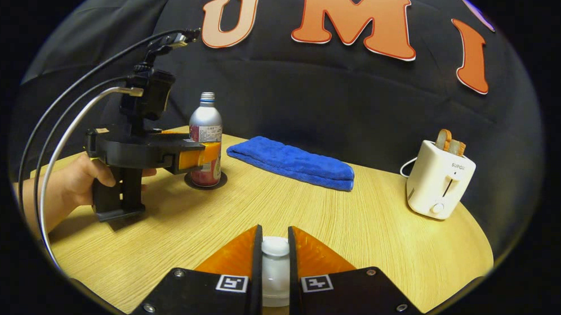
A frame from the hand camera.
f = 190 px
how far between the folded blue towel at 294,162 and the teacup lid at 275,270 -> ~388 millimeters
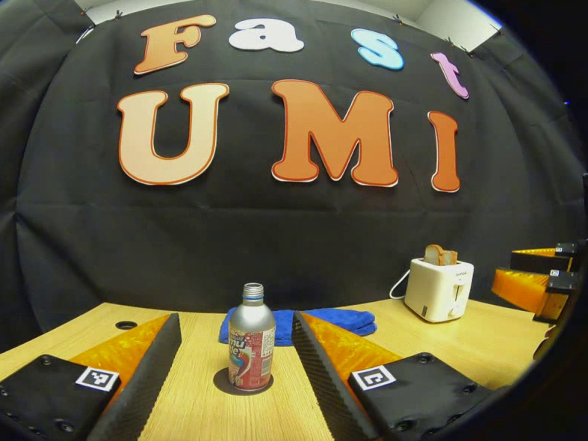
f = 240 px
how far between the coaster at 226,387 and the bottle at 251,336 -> ~127 millimeters
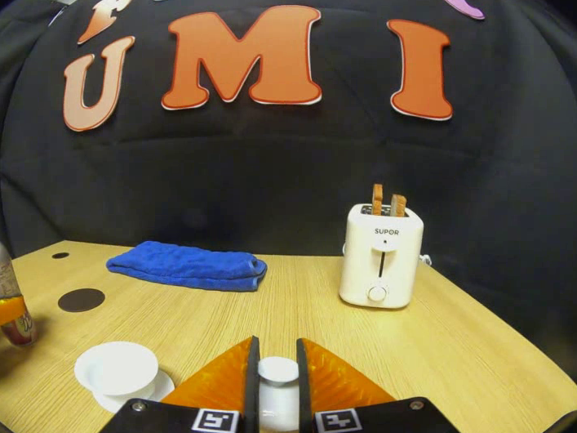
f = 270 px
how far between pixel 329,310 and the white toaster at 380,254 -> ~133 millimeters
